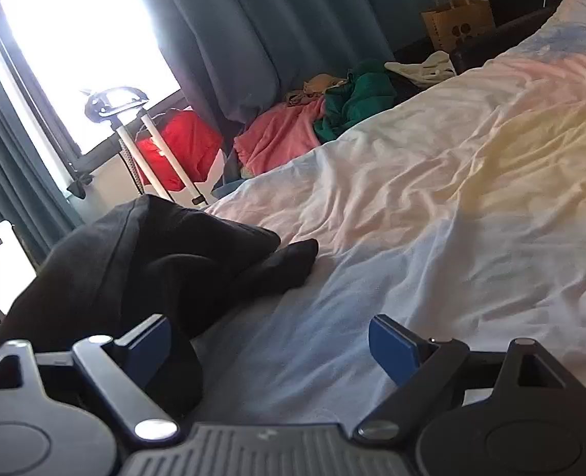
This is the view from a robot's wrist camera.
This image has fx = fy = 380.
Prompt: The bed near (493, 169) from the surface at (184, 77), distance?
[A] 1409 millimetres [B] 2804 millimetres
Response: A

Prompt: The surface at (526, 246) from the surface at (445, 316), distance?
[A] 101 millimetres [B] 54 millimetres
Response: A

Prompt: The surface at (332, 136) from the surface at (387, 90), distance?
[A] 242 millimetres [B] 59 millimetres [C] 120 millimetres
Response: A

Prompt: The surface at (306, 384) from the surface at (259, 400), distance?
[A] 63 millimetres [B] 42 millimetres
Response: B

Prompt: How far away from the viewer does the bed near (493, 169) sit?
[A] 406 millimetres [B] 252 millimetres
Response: A

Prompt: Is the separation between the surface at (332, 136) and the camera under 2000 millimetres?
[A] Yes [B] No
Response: A

